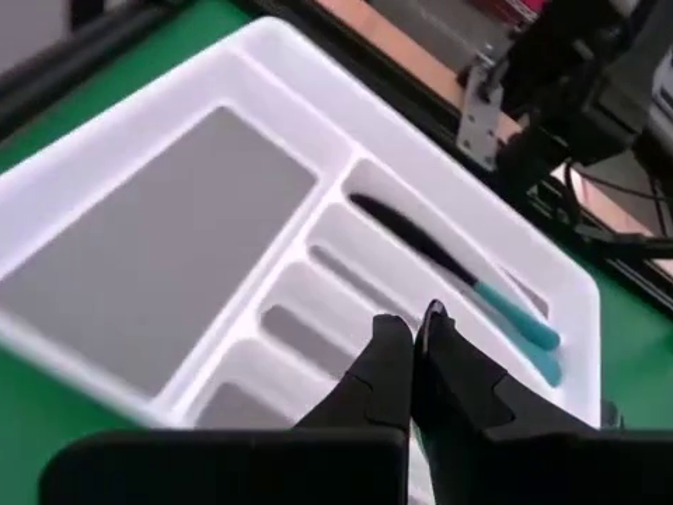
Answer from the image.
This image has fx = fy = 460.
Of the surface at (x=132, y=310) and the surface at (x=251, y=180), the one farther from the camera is the surface at (x=251, y=180).
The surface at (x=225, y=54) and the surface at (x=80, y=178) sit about 0.153 m from each other.
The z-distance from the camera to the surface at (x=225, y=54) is 0.351 m.
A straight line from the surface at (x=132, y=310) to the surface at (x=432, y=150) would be 0.268 m long.
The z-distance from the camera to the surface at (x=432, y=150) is 0.395 m.
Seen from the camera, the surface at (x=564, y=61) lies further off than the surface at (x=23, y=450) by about 0.544 m.
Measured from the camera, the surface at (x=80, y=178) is 0.261 m away.
